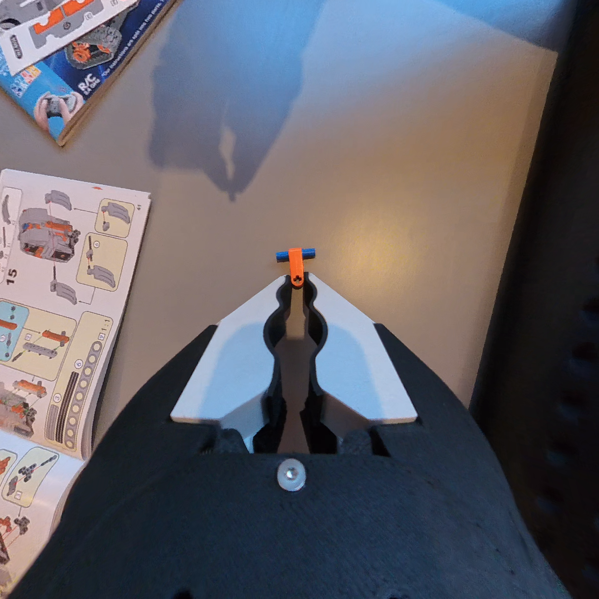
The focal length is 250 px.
measured depth of the point at [420, 206] (mm): 148
the point at [85, 358] depth estimate (mm): 168
nearest pick (the point at [554, 94], the point at [35, 225]): point at [554, 94]
viewer distance to the point at [501, 7] (mm): 145
range to the point at [211, 58] (mm): 169
the point at [294, 38] camera range (mm): 162
